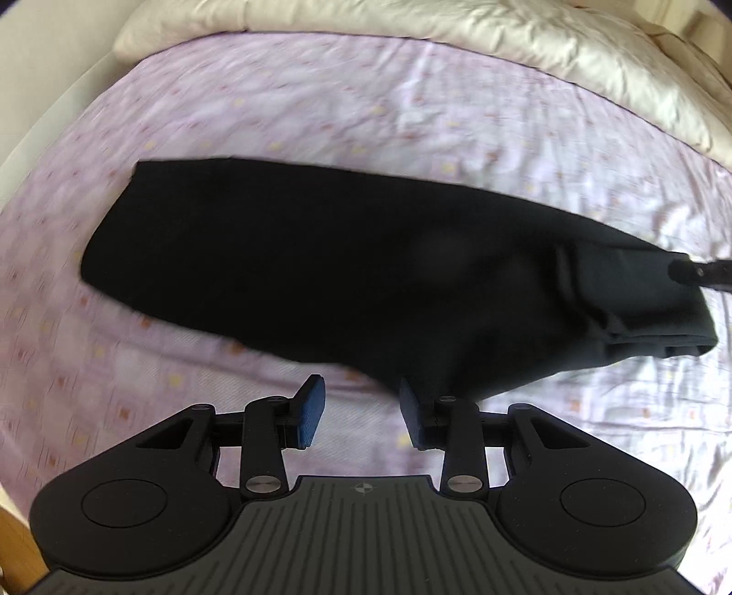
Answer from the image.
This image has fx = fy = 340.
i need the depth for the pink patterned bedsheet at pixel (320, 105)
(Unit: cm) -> The pink patterned bedsheet at pixel (320, 105) sits about 34.0 cm away.
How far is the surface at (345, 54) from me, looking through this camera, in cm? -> Around 40.3 cm.
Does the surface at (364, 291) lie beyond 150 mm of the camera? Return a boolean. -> true
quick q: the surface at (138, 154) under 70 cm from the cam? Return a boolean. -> true
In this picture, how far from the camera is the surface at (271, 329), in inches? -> It's roughly 8.9 in from the lens.
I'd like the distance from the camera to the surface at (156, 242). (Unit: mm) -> Roughly 253 mm from the viewpoint.
